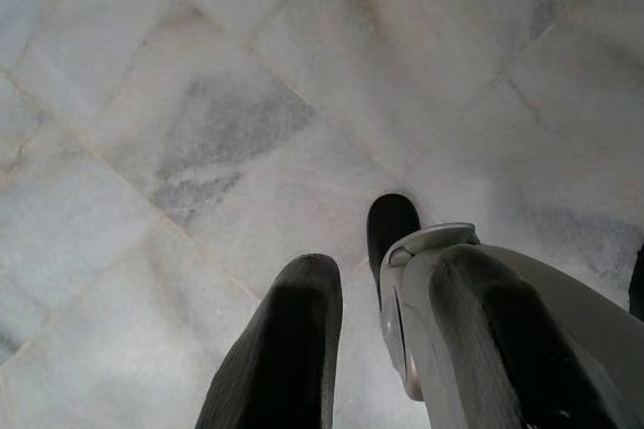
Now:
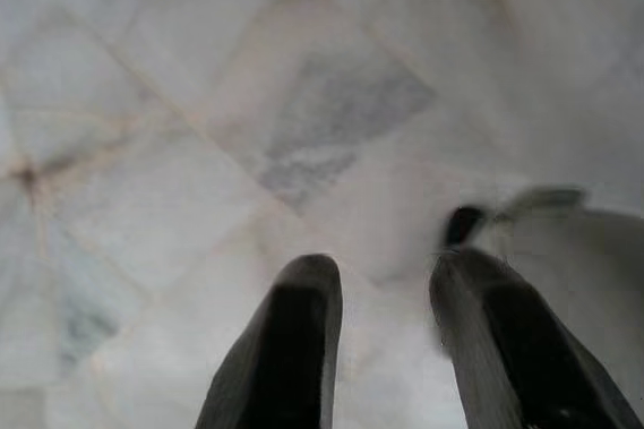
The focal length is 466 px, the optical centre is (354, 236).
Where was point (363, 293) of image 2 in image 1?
[252, 309]
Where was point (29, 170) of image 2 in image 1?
out of view
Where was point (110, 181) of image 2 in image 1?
[9, 201]
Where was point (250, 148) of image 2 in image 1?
[141, 168]
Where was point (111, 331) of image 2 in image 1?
[14, 347]
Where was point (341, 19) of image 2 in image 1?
[224, 41]
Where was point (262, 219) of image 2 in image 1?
[153, 236]
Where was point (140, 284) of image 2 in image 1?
[41, 301]
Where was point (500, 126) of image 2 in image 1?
[379, 143]
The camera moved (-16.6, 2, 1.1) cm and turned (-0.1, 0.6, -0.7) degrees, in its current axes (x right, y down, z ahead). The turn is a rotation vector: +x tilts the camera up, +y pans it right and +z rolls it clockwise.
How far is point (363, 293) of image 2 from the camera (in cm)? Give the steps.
Same point in image 1: (252, 309)
Lens distortion: small
Without the rotation = (252, 309) rotated by (0.1, -0.6, 0.7) degrees = (246, 307)
Parallax in x = 246 − 363 = -117 px
Pixels from centre = 246 − 354 = -108 px
Depth = (focal length × move right − pixels from centre × move ahead) ÷ parallax = (466 × (-16.6) − (-108) × 1.1) ÷ (-117) = (-7735.6 − (-118.8)) ÷ (-117) = -7616.8 ÷ (-117) = 65.1 cm
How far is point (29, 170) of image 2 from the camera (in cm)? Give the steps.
Same point in image 1: out of view, so can't triangulate
Estimated depth ≈ 68.3 cm
